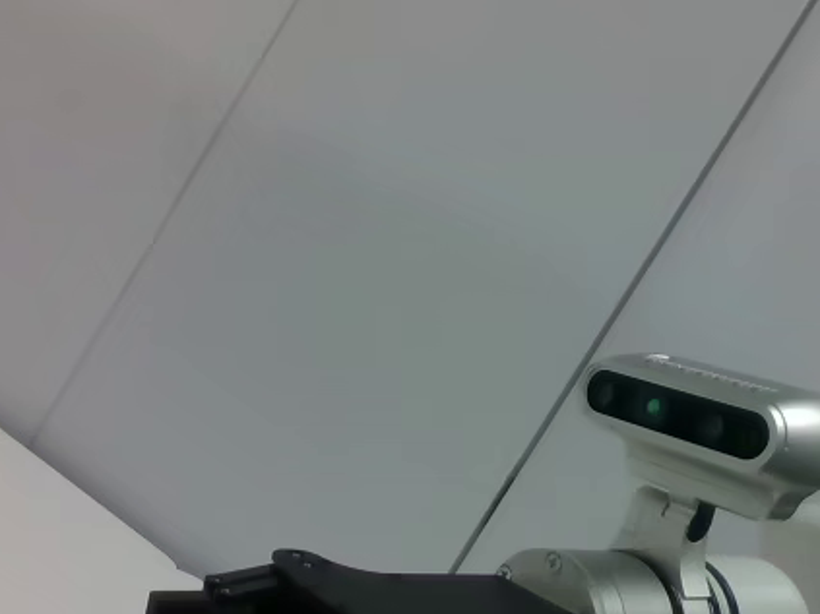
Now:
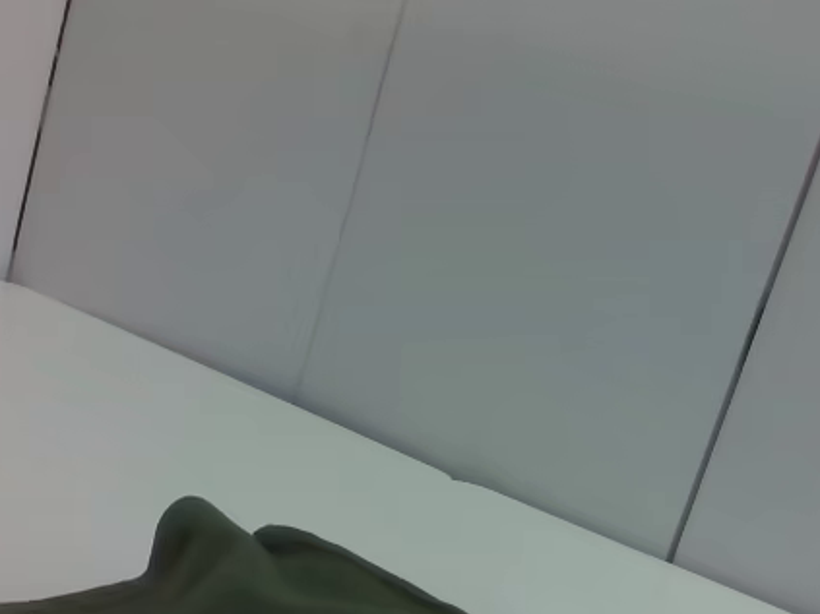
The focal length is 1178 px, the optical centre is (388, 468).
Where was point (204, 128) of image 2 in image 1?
[7, 143]
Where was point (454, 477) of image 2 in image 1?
[179, 565]
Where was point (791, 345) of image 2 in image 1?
[530, 519]
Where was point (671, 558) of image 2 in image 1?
out of view
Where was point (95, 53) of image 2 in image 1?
out of view
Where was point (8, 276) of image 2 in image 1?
out of view
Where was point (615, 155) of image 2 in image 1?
[411, 296]
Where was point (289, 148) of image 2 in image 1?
[93, 190]
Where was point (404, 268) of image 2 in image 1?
[181, 343]
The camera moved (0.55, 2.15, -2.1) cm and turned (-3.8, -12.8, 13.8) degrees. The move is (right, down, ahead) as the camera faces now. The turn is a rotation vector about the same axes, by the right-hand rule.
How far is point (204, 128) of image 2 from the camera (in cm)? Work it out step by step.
Match in image 1: (7, 143)
Lens distortion: small
Without the rotation = (7, 143) rotated by (3.8, 12.8, -13.8) degrees = (204, 144)
Shift in y = 144 − 128 = 16 px
Pixels from centre = 144 − 468 = -324 px
Depth = (focal length × move down − pixels from centre × move ahead) / shift = (1178 × 2.15 − (-324) × (-2.1)) / 16 = (2532.7 − 680.4) / 16 = 1852.3 / 16 = 115.8 cm
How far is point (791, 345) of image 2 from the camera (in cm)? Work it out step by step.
Match in image 1: (530, 519)
Lens distortion: small
Without the rotation = (530, 519) rotated by (3.8, 12.8, -13.8) degrees = (806, 372)
Shift in y = 372 − 345 = 27 px
Pixels from centre = 372 − 468 = -96 px
Depth = (focal length × move down − pixels from centre × move ahead) / shift = (1178 × 2.15 − (-96) × (-2.1)) / 27 = (2532.7 − 201.6) / 27 = 2331.1 / 27 = 86.3 cm
